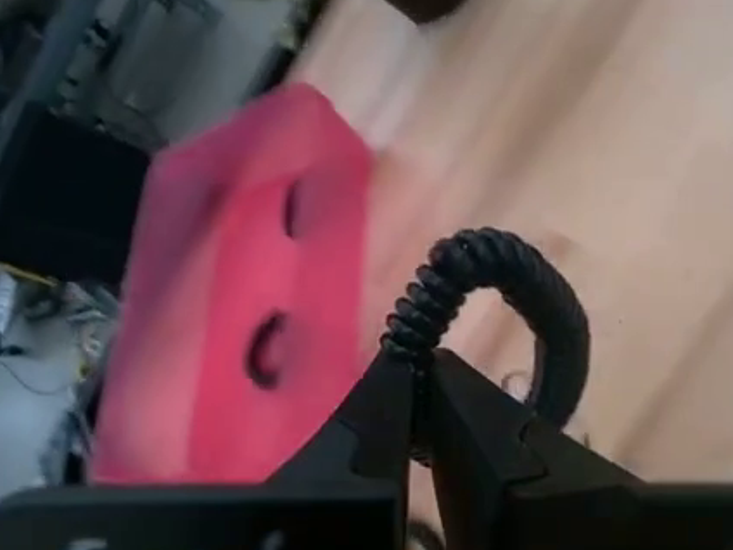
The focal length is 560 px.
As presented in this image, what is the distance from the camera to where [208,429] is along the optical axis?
1.378 feet

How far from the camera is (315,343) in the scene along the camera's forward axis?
0.312 m

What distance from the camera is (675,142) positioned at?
0.857 feet

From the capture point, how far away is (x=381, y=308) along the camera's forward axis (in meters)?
0.346

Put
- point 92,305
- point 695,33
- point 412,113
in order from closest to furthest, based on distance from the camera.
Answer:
point 695,33, point 412,113, point 92,305

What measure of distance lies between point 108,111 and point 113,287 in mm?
940

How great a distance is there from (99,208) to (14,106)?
1.685 ft

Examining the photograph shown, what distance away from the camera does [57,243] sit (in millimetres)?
2194

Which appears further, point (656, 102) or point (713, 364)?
point (656, 102)

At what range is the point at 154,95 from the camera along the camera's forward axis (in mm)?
2671

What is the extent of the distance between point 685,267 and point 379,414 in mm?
218

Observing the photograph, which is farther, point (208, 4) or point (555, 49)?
point (208, 4)

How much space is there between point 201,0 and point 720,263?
2.827 meters

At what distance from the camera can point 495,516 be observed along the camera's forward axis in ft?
0.205

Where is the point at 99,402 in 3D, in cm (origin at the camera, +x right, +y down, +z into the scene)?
(-24.8, 11.8, 51.6)

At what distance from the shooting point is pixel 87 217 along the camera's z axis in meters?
2.227

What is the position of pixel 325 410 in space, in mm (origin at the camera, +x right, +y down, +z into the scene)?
(-23, 75, 309)
